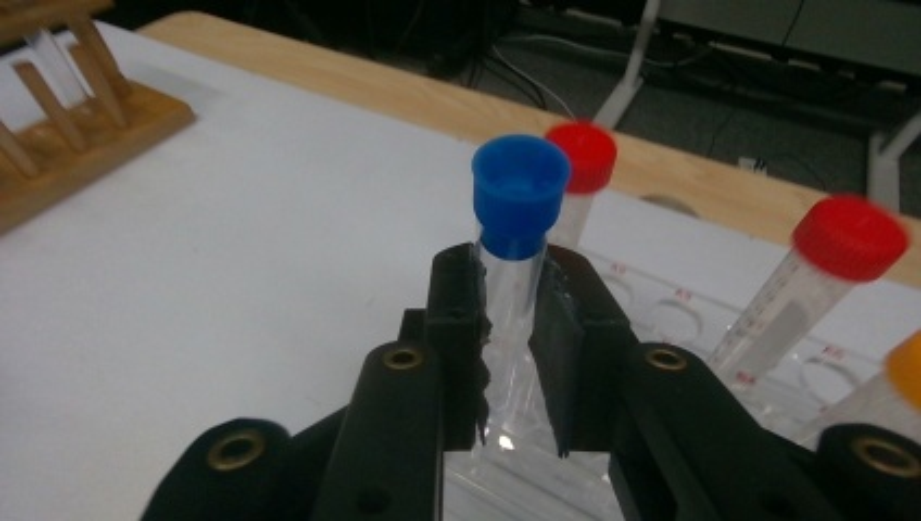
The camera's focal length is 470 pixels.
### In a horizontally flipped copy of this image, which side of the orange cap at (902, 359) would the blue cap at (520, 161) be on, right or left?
Right.

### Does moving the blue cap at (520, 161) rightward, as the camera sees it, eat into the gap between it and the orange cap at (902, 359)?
Yes.

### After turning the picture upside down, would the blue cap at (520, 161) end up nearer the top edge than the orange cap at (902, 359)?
No.

